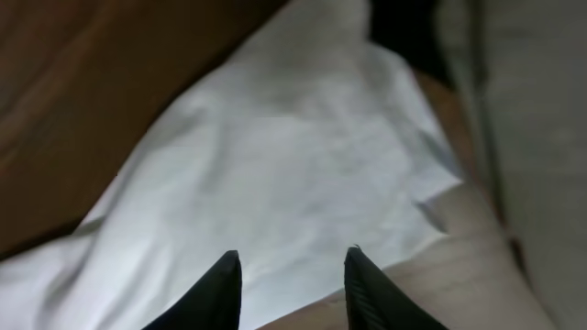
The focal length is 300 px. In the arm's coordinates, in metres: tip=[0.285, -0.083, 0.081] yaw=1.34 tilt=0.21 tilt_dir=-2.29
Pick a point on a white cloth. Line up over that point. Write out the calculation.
White cloth: at (282, 170)
Where the gripper would land: (320, 172)
Offset right in the picture ~ -0.024 m
Offset up in the picture ~ 0.000 m
Picture right, in the arm's axes = (cos(yaw), sin(yaw)) = (cos(1.34), sin(1.34)) = (0.229, 0.973)
Picture up, in the arm's axes = (-sin(yaw), cos(yaw)) = (-0.973, 0.229)
Move = offset right * picture right + offset up * picture up = -0.024 * (0.229, 0.973) + 0.000 * (-0.973, 0.229) = (-0.005, -0.023) m
New position = tip + move = (0.285, -0.083) + (-0.005, -0.023) = (0.280, -0.106) m
Length of the move = sqrt((-0.005)**2 + (-0.023)**2) = 0.024 m
Lined up before moving (within 0.02 m)? 0.024 >= 0.02, so no
